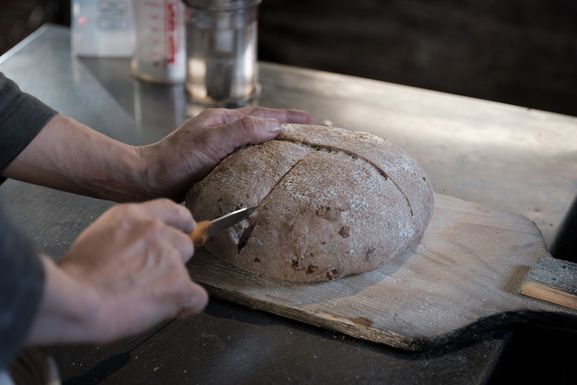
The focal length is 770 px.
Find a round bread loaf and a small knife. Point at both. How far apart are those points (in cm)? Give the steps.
Round bread loaf: pixel (316, 204), depth ≈ 78.6 cm
Small knife: pixel (217, 225), depth ≈ 75.3 cm
Difference in the image plane ≈ 9.9 cm
Depth difference = 78.6 - 75.3 = 3.3 cm
Distance = sqrt(difference in the image plane^2 + depth difference^2) = sqrt(9.9^2 + 3.3^2) = 10.4 cm
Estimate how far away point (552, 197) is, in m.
1.03
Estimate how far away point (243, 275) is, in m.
0.81
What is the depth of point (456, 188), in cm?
103.8
